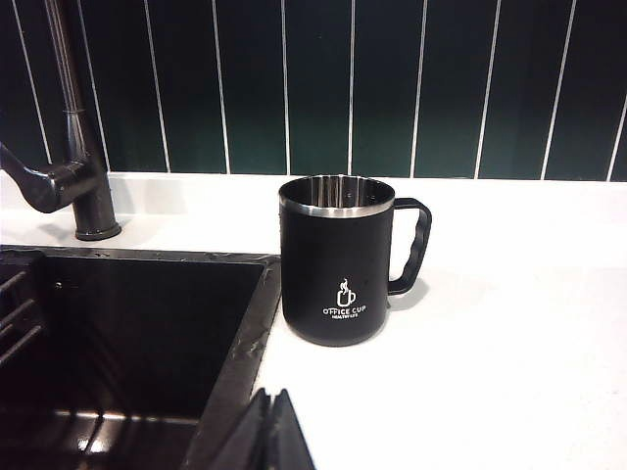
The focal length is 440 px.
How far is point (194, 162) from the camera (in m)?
0.566
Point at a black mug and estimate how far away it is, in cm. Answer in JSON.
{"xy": [337, 261], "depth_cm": 29.9}
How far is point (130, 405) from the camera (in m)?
0.524
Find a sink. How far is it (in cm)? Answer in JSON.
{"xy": [136, 333], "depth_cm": 48.8}
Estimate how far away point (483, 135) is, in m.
0.525
